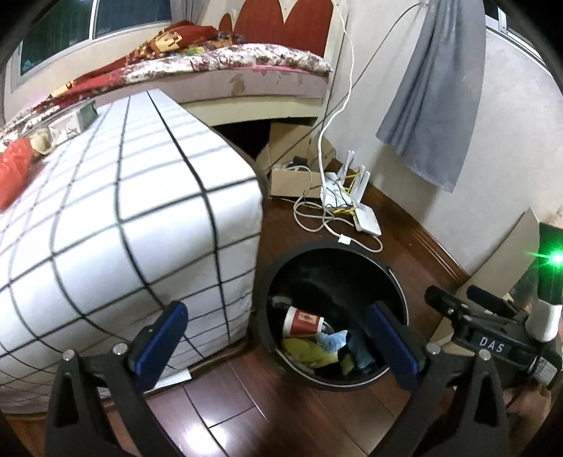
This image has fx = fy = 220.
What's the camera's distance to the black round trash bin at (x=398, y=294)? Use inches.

Around 11.9 in

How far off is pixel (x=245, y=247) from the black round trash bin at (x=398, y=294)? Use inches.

Around 11.3 in

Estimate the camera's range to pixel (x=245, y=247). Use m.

Around 0.140 m

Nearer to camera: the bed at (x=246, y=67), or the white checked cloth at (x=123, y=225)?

The white checked cloth

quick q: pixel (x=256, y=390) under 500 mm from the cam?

Yes

